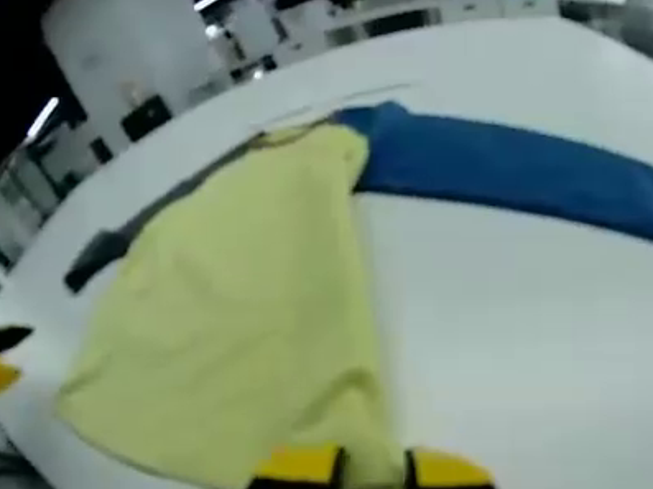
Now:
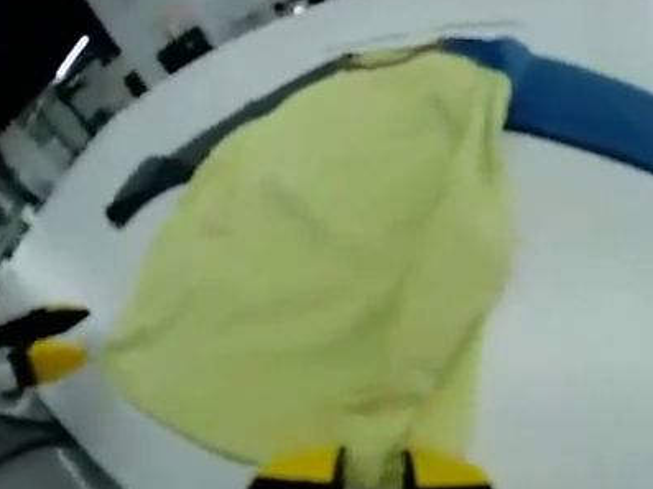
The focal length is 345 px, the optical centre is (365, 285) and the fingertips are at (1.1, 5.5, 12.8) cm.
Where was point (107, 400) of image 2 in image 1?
[64, 436]
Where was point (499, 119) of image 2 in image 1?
[349, 185]
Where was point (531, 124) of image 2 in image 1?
[381, 183]
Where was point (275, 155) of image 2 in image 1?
[187, 233]
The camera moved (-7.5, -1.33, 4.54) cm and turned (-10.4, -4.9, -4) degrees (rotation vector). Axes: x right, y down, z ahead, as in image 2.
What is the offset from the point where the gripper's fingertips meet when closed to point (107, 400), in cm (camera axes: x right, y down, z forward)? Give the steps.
In image 1: (64, 436)
Lens distortion: too large to triangulate
Depth by eye ≈ 20.4 cm
Right of the camera ≈ -20.2 cm
Down from the camera ≈ 9.0 cm
Offset = (right, down, depth) − fingertips = (-20.2, 9.0, 20.4) − (1.1, 5.5, 12.8) = (-21.3, 3.5, 7.6) cm
Between the fingers? no
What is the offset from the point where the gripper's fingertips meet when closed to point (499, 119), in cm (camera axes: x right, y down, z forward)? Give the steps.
In image 1: (349, 185)
Lens distortion: too large to triangulate
Depth by eye ≈ 20.1 cm
Right of the camera ≈ 9.0 cm
Down from the camera ≈ -11.2 cm
Offset = (right, down, depth) − fingertips = (9.0, -11.2, 20.1) − (1.1, 5.5, 12.8) = (7.9, -16.7, 7.3) cm
Between the fingers? no
